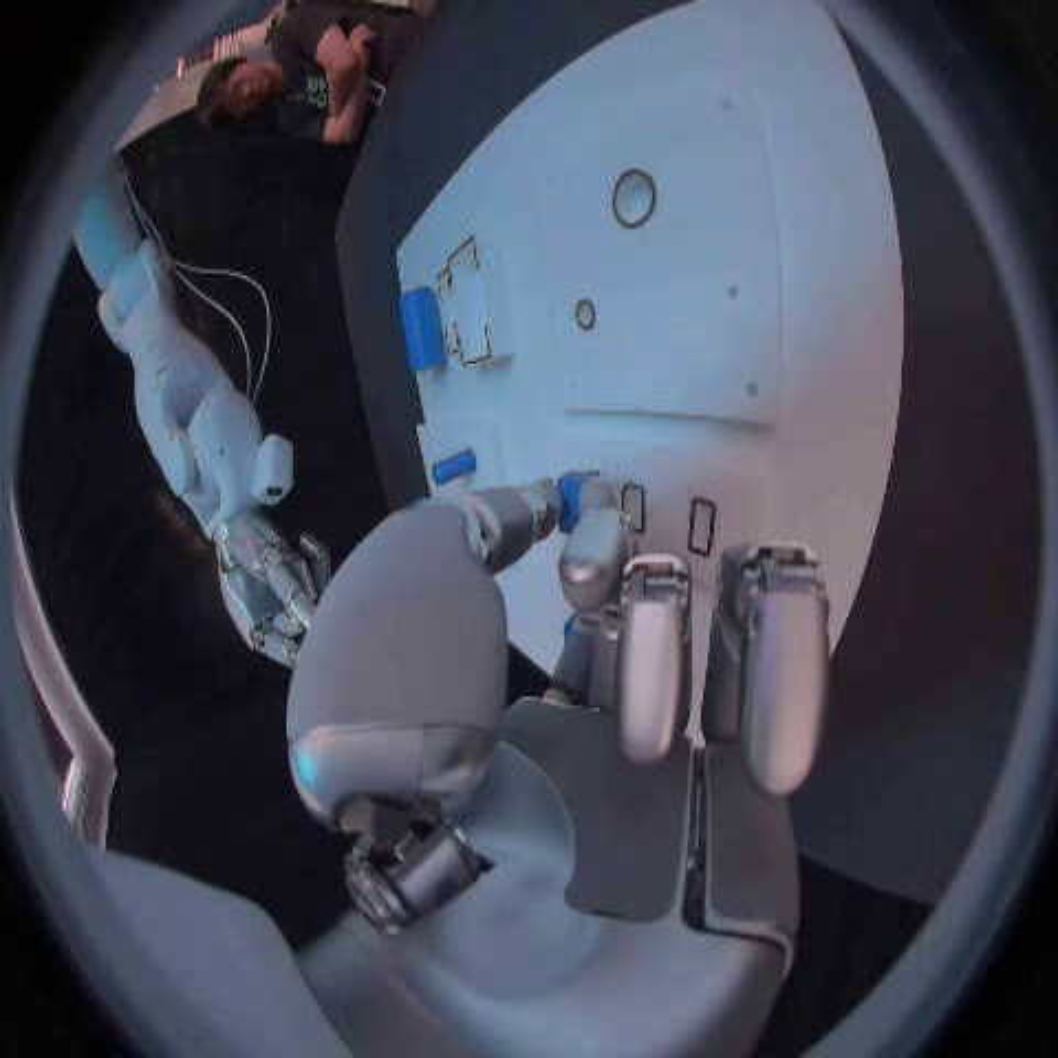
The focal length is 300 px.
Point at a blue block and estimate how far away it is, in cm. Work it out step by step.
Location: (424, 340)
Edge pixels: (417, 290), (428, 369)
Apparent size = √((428 − 417)² + (369 − 290)²) = 80 px
Physical size ≈ 5.5 cm
Distance = focal length × physical size ÷ apparent size = 300 × 5.5 ÷ 80 = 20.6 cm
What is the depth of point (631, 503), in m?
0.158
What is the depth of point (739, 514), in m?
0.116
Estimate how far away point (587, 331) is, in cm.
13.7
